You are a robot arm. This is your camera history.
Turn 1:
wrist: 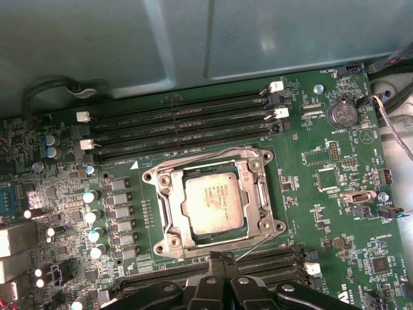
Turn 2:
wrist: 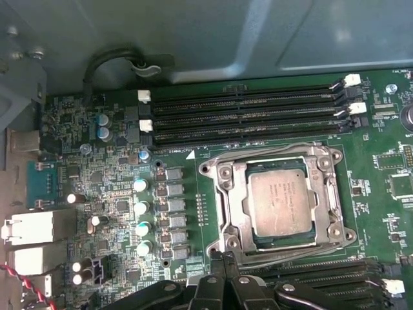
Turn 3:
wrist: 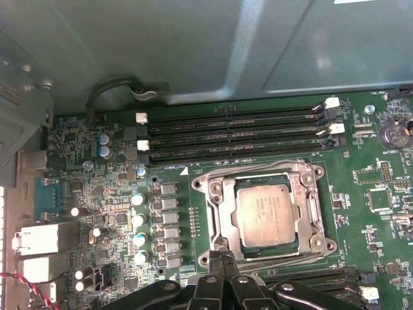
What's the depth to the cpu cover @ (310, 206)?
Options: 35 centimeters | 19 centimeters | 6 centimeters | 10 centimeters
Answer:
19 centimeters
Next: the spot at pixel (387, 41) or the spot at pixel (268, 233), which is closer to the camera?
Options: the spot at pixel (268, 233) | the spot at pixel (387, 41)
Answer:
the spot at pixel (387, 41)
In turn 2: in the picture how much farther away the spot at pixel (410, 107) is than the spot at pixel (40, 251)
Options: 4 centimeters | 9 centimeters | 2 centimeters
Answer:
4 centimeters
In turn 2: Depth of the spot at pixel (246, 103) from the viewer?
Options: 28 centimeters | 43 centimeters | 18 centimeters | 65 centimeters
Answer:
18 centimeters
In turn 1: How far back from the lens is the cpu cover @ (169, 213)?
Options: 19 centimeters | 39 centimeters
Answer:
19 centimeters
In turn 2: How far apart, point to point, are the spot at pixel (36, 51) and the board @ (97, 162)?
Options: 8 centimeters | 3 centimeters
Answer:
8 centimeters
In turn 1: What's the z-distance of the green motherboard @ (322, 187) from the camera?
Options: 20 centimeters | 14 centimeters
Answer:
20 centimeters
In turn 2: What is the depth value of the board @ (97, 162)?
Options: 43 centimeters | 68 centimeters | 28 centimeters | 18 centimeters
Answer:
18 centimeters
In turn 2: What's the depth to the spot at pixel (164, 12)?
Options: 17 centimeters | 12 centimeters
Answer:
12 centimeters
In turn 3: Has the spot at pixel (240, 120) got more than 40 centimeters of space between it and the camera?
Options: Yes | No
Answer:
No
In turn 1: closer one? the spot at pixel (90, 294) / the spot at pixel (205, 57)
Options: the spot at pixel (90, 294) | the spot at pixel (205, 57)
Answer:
the spot at pixel (205, 57)
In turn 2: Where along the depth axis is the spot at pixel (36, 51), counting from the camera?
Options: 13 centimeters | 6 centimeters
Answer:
13 centimeters
